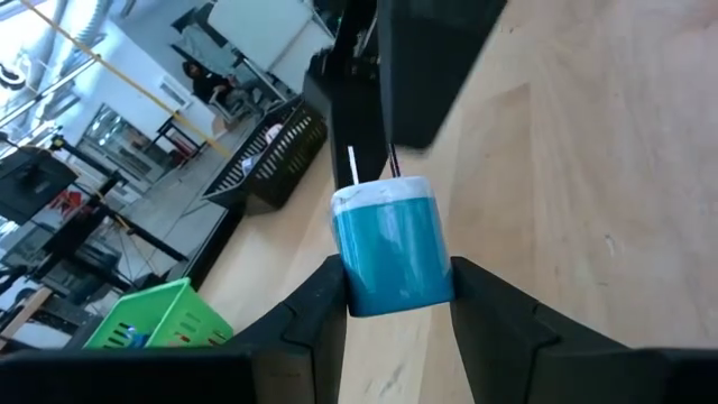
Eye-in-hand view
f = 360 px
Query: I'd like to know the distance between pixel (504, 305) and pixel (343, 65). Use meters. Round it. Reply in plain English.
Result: ~0.15 m
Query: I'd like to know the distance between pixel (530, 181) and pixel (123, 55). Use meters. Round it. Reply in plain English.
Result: ~6.27 m
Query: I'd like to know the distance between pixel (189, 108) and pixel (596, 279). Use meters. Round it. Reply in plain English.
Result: ~5.68 m
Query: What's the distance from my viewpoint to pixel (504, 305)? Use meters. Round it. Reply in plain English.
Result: Depth: 0.07 m.
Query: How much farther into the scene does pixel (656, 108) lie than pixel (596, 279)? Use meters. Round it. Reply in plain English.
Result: Approximately 0.03 m.
